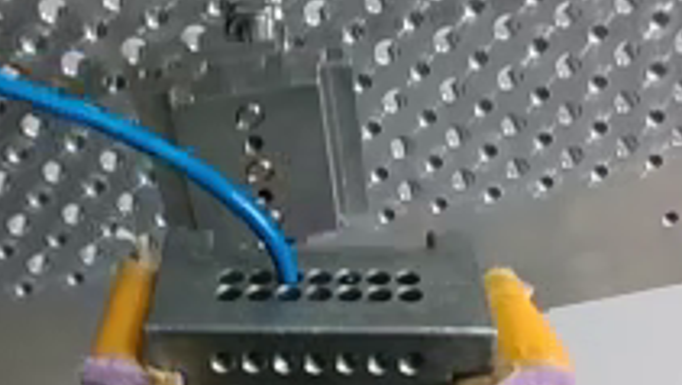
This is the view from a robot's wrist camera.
measured depth of the holder bracket at (266, 134) = 199 mm
range offset point (85, 156) behind point (234, 344) = 214 mm
camera depth of point (324, 176) = 207 mm
3D dist the holder bracket at (266, 134) to point (185, 40) = 122 mm
lens-to-point (244, 114) distance = 195 mm
point (185, 40) camera distance = 310 mm
Euclidean point (50, 260)–point (234, 344) = 259 mm
dist point (244, 114) to point (85, 156) = 154 mm
